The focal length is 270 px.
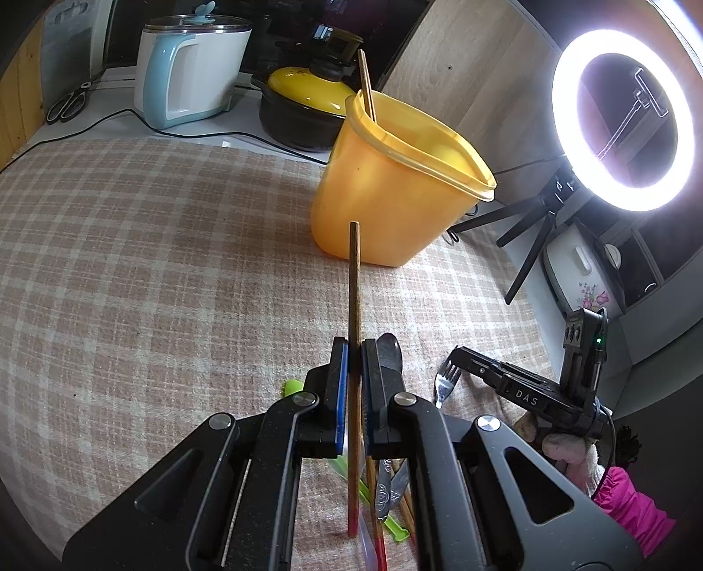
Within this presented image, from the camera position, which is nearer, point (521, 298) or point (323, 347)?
point (323, 347)

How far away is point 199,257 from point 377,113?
0.212 m

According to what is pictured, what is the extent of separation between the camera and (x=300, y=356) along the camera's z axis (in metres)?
0.205

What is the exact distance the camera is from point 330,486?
15.7 cm

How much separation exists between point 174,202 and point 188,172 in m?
0.049

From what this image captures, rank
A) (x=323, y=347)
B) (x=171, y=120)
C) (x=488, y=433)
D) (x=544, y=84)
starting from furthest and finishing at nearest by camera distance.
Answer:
1. (x=544, y=84)
2. (x=171, y=120)
3. (x=323, y=347)
4. (x=488, y=433)

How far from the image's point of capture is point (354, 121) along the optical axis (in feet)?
0.547

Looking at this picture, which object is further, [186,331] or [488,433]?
[186,331]

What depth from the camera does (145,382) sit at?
139mm

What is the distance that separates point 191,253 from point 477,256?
1.309 feet

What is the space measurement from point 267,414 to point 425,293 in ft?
0.856

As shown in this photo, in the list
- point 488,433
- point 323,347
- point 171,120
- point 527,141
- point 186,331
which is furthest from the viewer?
point 527,141

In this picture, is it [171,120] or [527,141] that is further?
[527,141]

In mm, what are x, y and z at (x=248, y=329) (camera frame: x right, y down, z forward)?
(-81, 40, 198)

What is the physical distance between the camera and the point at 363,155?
0.176 metres

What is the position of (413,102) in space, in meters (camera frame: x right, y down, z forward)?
(0.108, -0.313, 0.400)

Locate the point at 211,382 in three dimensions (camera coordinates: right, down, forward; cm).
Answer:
(-10.1, 7.4, 16.4)

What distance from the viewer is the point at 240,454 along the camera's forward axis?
6.0 centimetres

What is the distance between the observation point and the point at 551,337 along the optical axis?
411 mm

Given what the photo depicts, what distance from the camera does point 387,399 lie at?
0.264 feet

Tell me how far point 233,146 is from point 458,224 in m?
0.350

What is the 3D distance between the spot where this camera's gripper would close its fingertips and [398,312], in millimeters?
150

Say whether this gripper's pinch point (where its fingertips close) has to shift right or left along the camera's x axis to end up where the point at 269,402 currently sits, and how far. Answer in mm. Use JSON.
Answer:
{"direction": "left", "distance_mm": 60}

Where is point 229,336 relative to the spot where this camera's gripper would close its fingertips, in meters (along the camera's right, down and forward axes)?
(-0.093, 0.009, 0.057)

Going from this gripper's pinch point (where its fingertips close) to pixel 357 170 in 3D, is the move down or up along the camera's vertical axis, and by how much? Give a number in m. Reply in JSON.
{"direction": "up", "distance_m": 0.113}

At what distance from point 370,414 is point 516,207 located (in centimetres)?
38.2

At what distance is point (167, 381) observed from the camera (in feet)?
0.485
